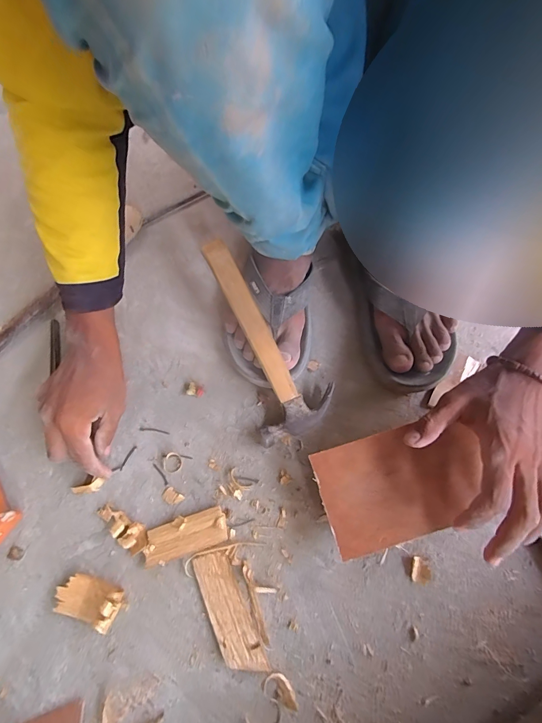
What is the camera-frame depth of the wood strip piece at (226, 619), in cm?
34.2
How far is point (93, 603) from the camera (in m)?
0.326
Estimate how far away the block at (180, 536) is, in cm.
36.9
